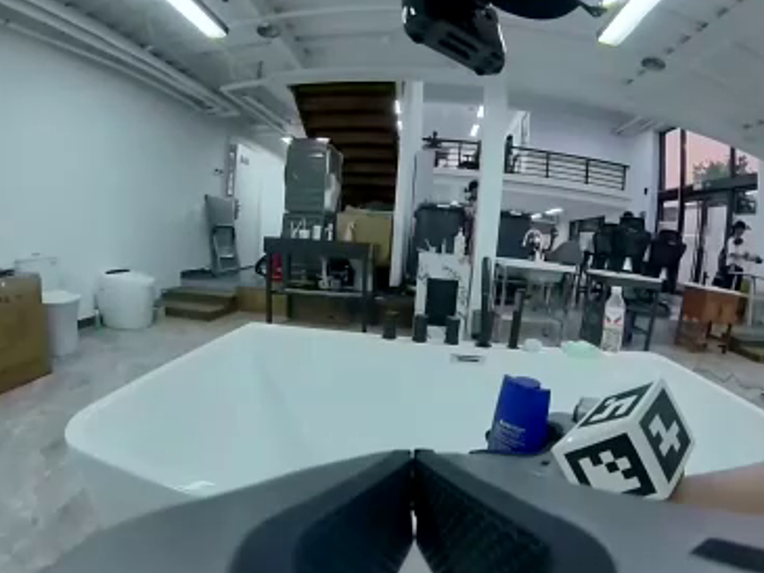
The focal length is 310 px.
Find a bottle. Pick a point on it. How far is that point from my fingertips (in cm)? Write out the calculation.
Where the fingertips would meet: pixel (426, 445), depth: about 11.0 cm
Bottle: pixel (518, 413), depth: about 28.8 cm
Forward = object depth - fingertip depth = 28.8 - 11.0 = 17.8 cm
Right of the fingertips: about 10.2 cm
Down from the fingertips: about 5.7 cm
Total distance = sqrt(forward^2 + right^2 + down^2) = sqrt(17.8^2 + 10.2^2 + 5.7^2) = 21.3 cm
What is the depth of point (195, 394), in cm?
69.0
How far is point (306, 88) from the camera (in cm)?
325.9
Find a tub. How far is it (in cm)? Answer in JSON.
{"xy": [294, 394], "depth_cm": 97.2}
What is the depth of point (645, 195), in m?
5.645
